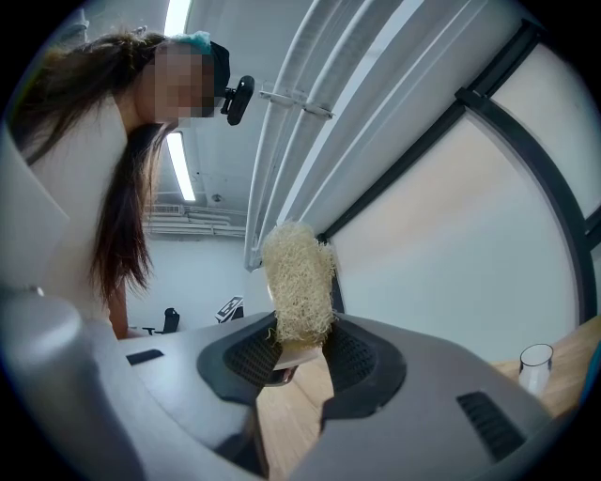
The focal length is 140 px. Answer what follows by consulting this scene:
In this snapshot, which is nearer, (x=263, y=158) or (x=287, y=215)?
(x=263, y=158)

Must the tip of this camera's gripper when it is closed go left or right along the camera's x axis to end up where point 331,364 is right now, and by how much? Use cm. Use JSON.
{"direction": "right", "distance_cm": 2.9}

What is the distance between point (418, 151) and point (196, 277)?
10.243 feet

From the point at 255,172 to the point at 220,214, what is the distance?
1.88 metres

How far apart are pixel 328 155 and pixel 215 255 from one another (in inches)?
97.76

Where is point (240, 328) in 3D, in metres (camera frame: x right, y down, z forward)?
(-0.035, 0.051, 0.071)

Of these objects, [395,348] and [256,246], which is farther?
[256,246]

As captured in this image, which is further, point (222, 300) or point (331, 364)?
point (222, 300)

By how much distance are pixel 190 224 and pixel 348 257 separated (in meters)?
2.65

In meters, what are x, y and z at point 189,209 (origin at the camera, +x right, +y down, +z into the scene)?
(-2.015, -0.573, 2.151)

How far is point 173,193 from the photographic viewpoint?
177.4 centimetres

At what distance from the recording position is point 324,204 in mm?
1212

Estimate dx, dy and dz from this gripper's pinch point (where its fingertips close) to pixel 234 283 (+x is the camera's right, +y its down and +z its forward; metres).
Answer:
(-1.161, 0.697, 2.205)

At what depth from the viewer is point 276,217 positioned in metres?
1.51

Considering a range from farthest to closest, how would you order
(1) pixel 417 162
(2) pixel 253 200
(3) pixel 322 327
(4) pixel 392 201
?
(2) pixel 253 200
(4) pixel 392 201
(1) pixel 417 162
(3) pixel 322 327

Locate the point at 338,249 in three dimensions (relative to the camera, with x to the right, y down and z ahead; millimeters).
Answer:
(390, 90, 1432)

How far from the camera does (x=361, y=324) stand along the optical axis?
7.6cm

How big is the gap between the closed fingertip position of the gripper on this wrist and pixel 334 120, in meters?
0.99

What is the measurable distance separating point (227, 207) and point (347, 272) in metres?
2.26

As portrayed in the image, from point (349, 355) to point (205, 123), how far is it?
198.3 centimetres

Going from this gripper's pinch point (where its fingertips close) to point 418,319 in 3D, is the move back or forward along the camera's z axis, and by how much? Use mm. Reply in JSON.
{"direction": "forward", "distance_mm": 527}

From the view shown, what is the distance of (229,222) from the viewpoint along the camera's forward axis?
253.3 cm

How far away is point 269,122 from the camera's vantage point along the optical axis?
2.200ft

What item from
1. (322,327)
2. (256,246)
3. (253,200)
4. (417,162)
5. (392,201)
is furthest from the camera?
(256,246)

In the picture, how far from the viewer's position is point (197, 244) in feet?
7.71

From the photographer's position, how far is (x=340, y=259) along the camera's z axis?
1387 mm

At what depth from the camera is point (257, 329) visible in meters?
0.07
